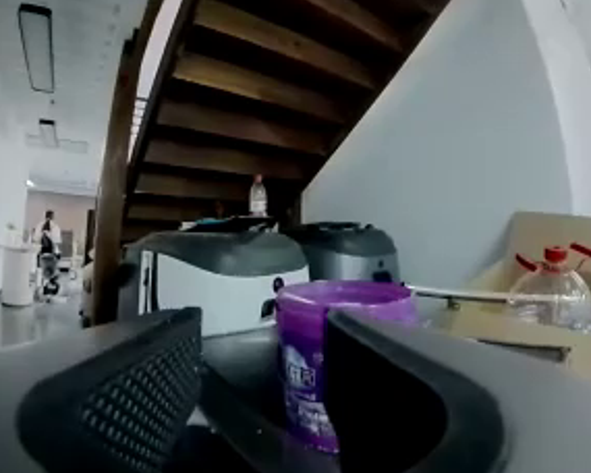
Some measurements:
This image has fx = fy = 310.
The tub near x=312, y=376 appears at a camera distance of 33.5 centimeters.
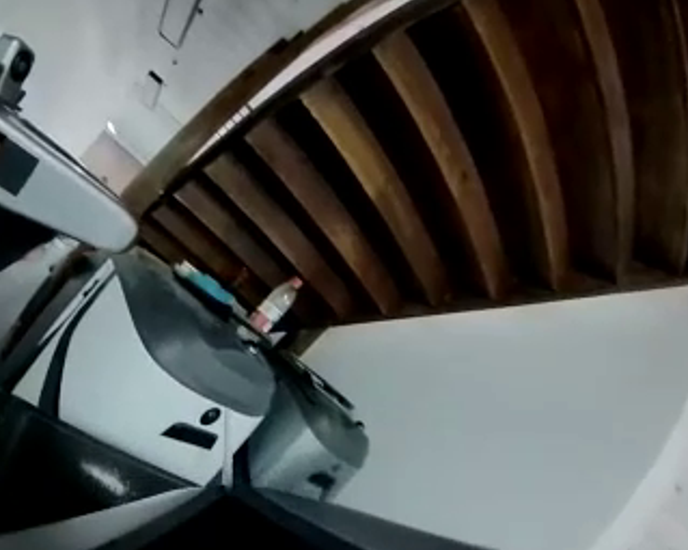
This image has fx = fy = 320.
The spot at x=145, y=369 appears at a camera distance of 50.0 centimeters.
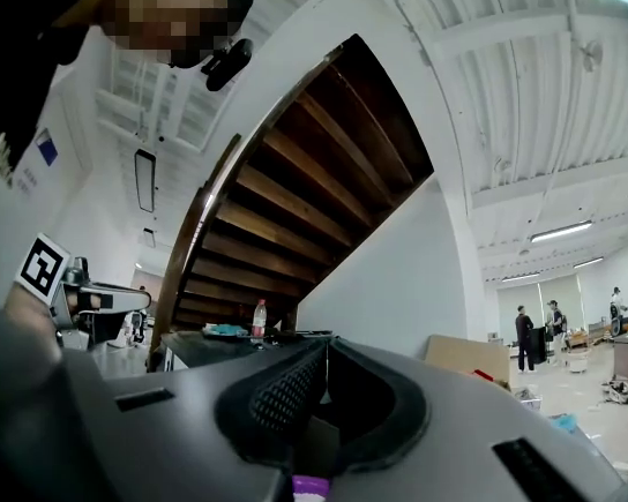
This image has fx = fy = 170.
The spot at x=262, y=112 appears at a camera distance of 93.2 centimeters.
